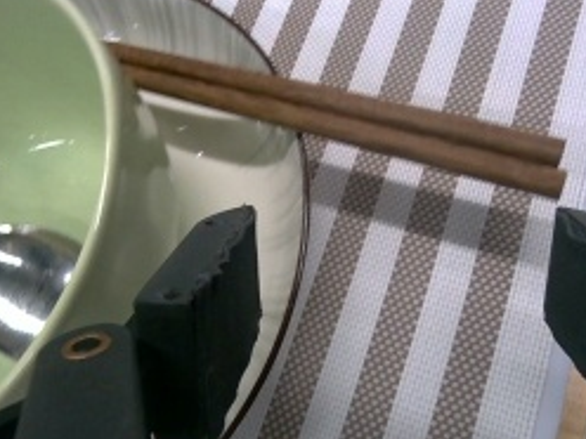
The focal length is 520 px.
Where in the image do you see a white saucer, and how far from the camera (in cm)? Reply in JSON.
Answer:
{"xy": [216, 156], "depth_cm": 17.2}

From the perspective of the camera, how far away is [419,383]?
0.141m

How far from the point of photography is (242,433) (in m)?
0.152

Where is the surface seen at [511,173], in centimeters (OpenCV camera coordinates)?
(5.0, -1.1, 11.2)

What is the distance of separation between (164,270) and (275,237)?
74 millimetres

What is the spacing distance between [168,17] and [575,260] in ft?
0.491

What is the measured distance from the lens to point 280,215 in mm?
150

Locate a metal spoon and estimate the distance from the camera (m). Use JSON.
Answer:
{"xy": [3, 286], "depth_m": 0.147}

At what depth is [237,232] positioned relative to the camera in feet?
0.292

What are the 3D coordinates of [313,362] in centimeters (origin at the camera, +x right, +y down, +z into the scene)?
(0.6, 4.2, 15.2)

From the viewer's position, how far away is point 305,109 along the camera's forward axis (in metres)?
0.133

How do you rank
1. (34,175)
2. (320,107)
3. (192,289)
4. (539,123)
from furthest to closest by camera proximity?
(34,175) > (539,123) > (320,107) > (192,289)

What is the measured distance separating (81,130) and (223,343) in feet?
0.408

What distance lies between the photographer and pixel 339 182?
6.56 inches

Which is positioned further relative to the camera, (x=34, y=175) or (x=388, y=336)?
(x=34, y=175)

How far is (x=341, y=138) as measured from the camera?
129mm

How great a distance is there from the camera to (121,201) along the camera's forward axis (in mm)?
105

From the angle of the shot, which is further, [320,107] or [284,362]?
[284,362]
